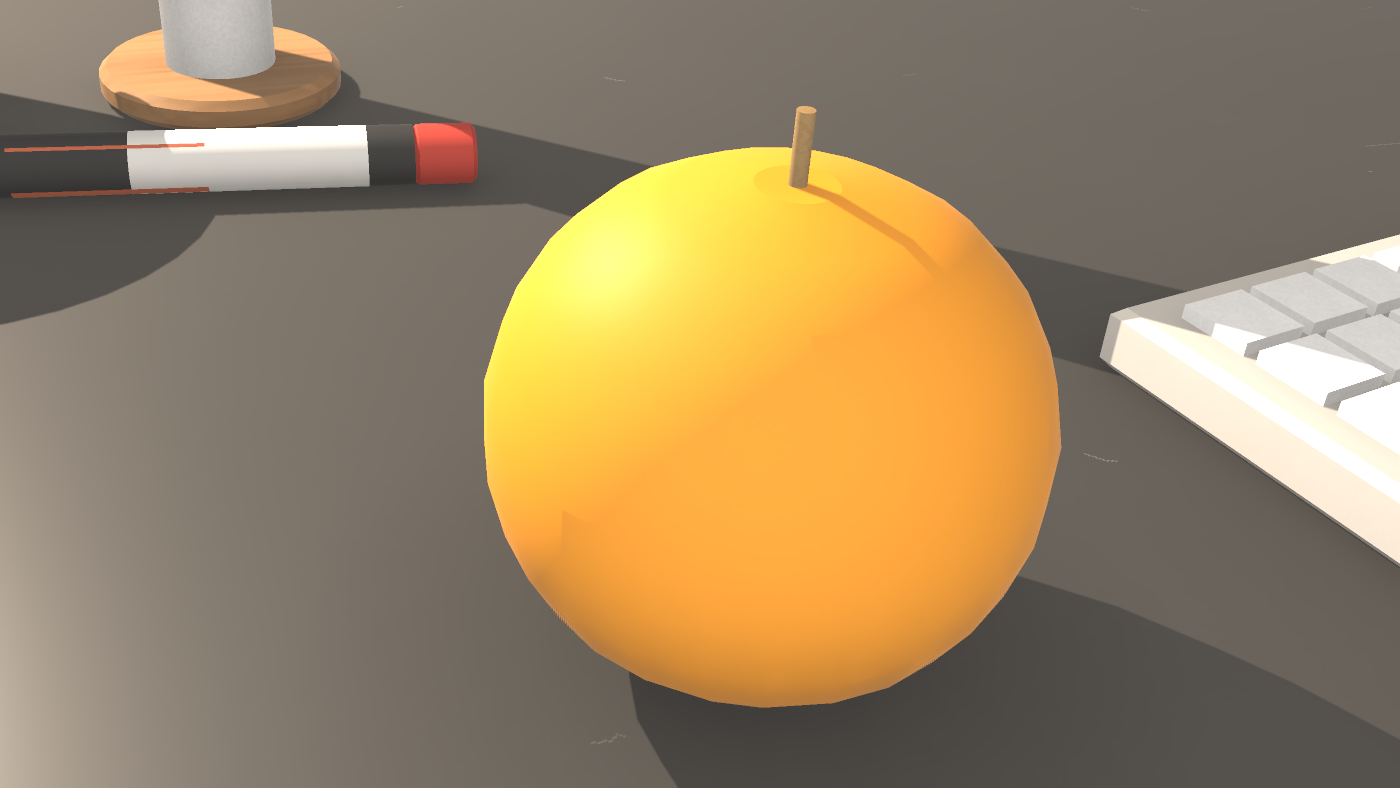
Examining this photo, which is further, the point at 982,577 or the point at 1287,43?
the point at 1287,43

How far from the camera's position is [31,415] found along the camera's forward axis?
268 millimetres

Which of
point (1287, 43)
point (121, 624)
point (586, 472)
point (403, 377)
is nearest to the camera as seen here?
point (586, 472)

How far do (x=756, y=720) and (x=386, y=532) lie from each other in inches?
2.77

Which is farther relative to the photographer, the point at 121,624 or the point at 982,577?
the point at 121,624

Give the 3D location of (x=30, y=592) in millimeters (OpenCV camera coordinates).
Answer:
(-101, 30, 230)

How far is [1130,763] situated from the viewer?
0.217m

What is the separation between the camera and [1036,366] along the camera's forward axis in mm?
196

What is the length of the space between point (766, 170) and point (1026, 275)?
157 mm

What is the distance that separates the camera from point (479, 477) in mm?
263

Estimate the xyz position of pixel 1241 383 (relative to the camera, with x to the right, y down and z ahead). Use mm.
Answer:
(100, -2, 282)

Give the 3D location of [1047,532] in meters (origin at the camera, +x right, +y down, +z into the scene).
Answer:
(0.060, 0.024, 0.262)

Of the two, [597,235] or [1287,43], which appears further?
[1287,43]

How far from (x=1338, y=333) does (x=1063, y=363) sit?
52mm

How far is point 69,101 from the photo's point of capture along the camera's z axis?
383 mm

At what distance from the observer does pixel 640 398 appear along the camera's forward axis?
0.592 ft

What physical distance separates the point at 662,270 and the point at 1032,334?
5.0cm

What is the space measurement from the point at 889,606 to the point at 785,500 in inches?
0.81

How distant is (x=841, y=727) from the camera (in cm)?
21.9

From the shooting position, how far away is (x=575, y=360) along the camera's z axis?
186 mm

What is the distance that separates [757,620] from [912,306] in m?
0.042

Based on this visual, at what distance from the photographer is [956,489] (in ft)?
0.599

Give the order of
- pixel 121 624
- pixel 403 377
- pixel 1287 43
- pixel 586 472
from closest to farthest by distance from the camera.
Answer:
pixel 586 472
pixel 121 624
pixel 403 377
pixel 1287 43
